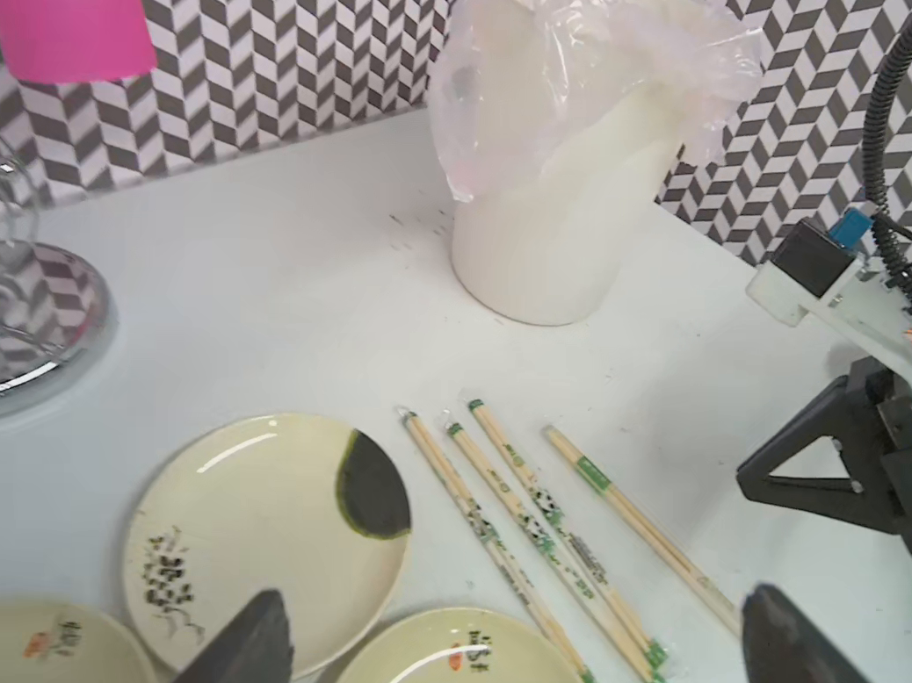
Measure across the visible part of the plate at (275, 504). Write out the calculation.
Physical size: about 15.3 cm
Edge pixels: (129, 537), (407, 551)
Apparent size = sqrt((407 - 129)^2 + (551 - 537)^2) = 278 px
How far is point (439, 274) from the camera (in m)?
0.55
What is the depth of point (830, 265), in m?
0.29
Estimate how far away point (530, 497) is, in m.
0.41
